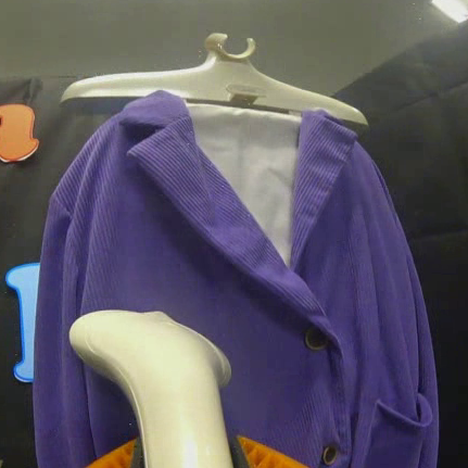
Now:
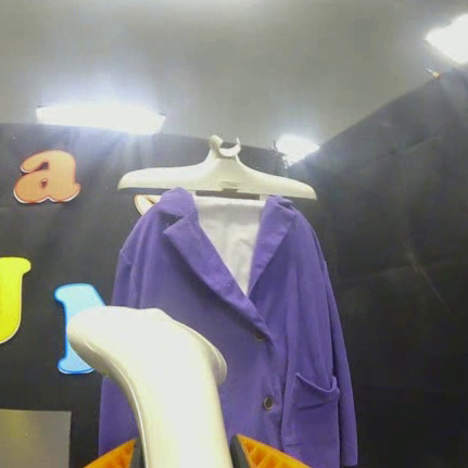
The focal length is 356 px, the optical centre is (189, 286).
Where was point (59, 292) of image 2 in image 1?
[11, 276]
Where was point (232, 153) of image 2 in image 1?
[243, 56]
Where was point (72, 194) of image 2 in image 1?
[28, 152]
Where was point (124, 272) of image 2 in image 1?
[57, 228]
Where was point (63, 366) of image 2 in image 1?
[20, 372]
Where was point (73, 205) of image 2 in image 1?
[29, 165]
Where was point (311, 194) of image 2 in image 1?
[360, 120]
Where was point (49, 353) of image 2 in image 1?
[2, 355]
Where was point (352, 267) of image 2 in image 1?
hidden
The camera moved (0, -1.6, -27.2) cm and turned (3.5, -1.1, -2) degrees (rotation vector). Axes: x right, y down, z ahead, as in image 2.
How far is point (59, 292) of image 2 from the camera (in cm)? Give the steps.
Same point in image 1: (11, 276)
Lens distortion: too large to triangulate
Depth ≈ 105.4 cm
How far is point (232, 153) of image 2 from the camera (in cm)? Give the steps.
Same point in image 1: (243, 56)
Lens distortion: too large to triangulate
Depth ≈ 65.3 cm
